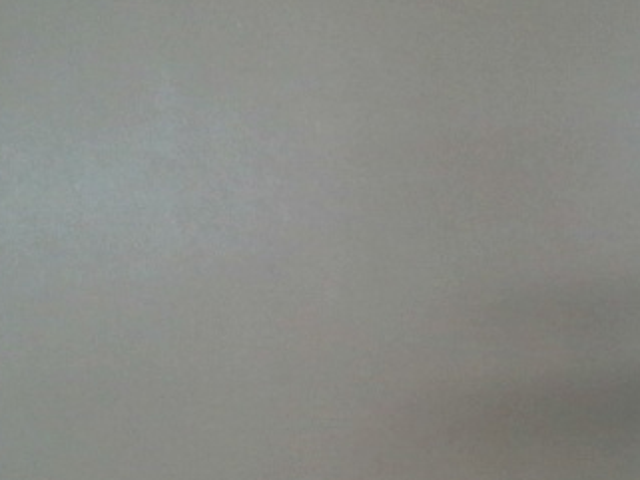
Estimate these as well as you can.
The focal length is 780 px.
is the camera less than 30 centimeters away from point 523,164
no
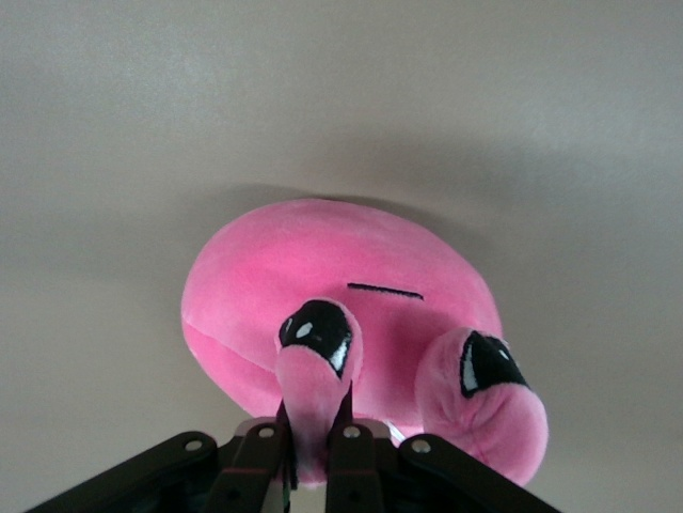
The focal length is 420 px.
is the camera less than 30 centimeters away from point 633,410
no
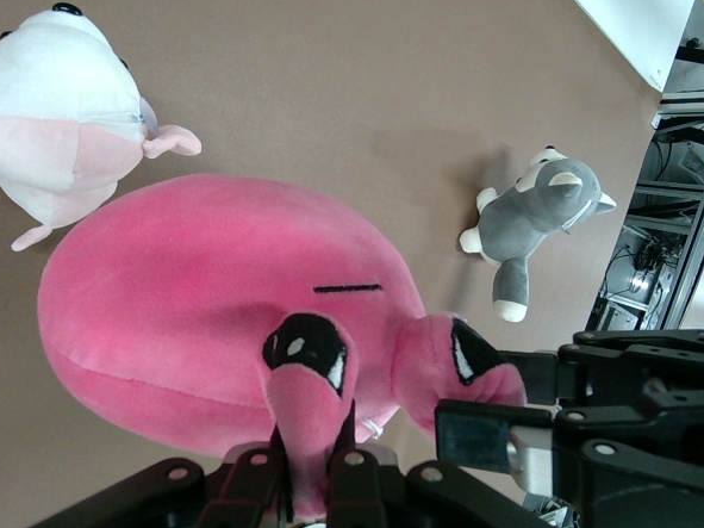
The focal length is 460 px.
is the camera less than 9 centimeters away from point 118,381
no
